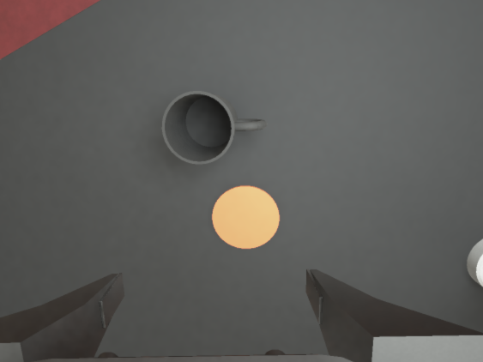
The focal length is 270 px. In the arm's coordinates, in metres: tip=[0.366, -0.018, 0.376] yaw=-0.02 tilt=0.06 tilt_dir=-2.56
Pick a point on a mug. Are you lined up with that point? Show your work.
Mug: pixel (202, 126)
Spot straight below the gripper: (238, 154)
Offset right in the picture ~ -0.048 m
Offset up in the picture ~ 0.042 m
Picture right, in the arm's axes = (cos(yaw), sin(yaw)) = (cos(-0.02), sin(-0.02)) = (1.000, -0.020)
Picture up, in the arm's axes = (-sin(yaw), cos(yaw)) = (0.020, 1.000)
Move = offset right * picture right + offset up * picture up = -0.048 * (1.000, -0.020) + 0.042 * (0.020, 1.000) = (-0.047, 0.043) m
New position = tip + move = (0.366, -0.018) + (-0.047, 0.043) = (0.319, 0.025) m
Length of the move = sqrt((-0.047)**2 + 0.043**2) = 0.064 m
Lined up (within 0.02 m)? 0.064 >= 0.02, so no
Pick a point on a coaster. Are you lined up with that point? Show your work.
Coaster: pixel (245, 217)
Spot straight below the gripper: (238, 154)
Offset right in the picture ~ 0.010 m
Offset up in the picture ~ -0.096 m
Picture right, in the arm's axes = (cos(yaw), sin(yaw)) = (cos(-0.02), sin(-0.02)) = (1.000, -0.020)
Picture up, in the arm's axes = (-sin(yaw), cos(yaw)) = (0.020, 1.000)
Move = offset right * picture right + offset up * picture up = 0.010 * (1.000, -0.020) + (-0.096) * (0.020, 1.000) = (0.008, -0.096) m
New position = tip + move = (0.366, -0.018) + (0.008, -0.096) = (0.374, -0.114) m
Length of the move = sqrt(0.008**2 + (-0.096)**2) = 0.096 m
Lined up (within 0.02 m)? 0.096 >= 0.02, so no
